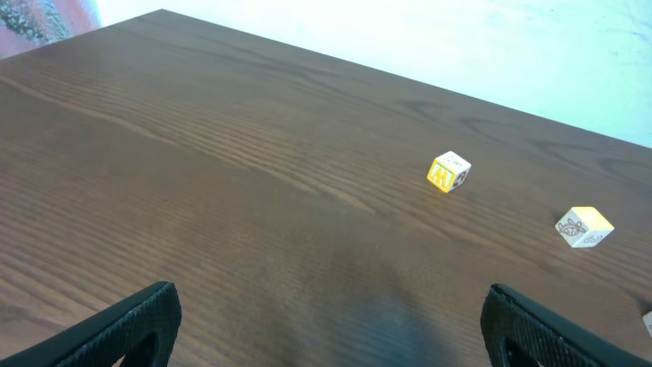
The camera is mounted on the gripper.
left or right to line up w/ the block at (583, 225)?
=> Right
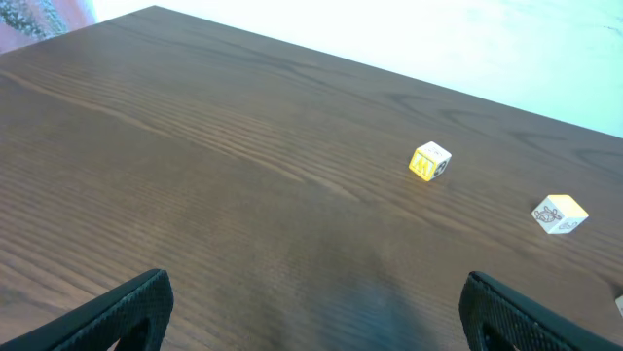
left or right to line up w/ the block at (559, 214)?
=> Right
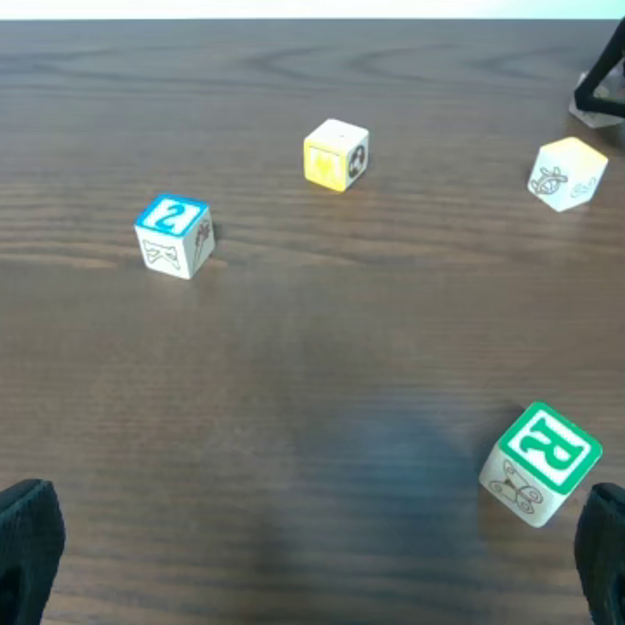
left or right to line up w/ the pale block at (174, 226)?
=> Left
